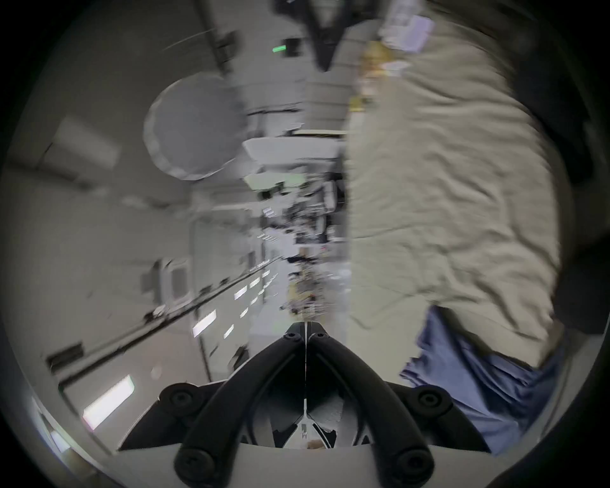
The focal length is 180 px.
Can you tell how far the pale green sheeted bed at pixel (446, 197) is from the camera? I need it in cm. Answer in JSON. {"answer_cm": 31.8}
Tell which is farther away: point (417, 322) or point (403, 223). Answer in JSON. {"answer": "point (403, 223)"}
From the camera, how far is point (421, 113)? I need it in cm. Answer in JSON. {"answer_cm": 30.9}
